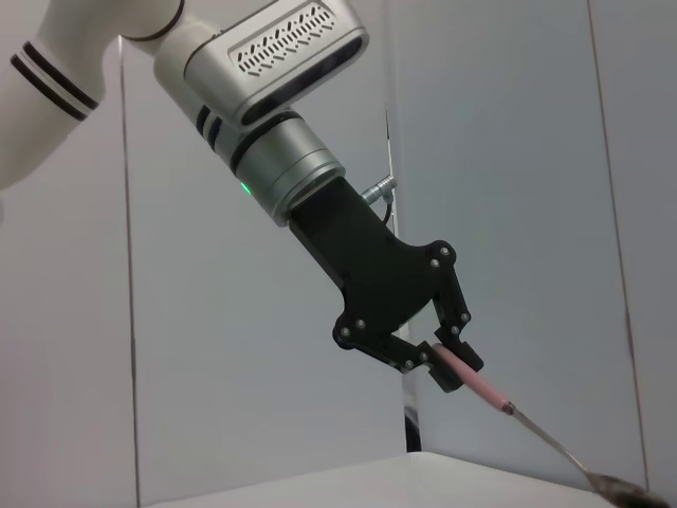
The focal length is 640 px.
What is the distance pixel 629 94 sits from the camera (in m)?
0.709

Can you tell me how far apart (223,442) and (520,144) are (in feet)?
1.861

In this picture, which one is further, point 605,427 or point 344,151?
point 344,151

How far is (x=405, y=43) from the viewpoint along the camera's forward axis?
1063 mm

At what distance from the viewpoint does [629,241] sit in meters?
0.715

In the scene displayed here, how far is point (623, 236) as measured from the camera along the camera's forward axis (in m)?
0.722

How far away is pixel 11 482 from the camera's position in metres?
0.743

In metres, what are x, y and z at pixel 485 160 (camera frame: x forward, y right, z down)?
(0.908, 0.197, -0.135)

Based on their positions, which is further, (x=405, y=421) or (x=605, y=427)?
(x=405, y=421)

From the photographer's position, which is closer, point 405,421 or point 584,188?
point 584,188

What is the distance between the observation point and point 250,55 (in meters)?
0.301

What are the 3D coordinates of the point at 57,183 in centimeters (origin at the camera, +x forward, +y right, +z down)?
(80.8, -36.0, -9.0)

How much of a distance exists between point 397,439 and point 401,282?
74.2 centimetres

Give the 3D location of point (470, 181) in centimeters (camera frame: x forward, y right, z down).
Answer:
(93.6, 18.2, -10.8)

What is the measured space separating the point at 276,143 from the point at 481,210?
623 mm

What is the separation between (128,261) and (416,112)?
50.6 cm

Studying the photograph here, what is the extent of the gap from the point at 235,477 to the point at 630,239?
0.591m

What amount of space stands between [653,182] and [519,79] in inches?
9.59

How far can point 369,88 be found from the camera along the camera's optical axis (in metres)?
1.076

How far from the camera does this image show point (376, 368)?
3.358ft

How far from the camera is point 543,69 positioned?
815mm
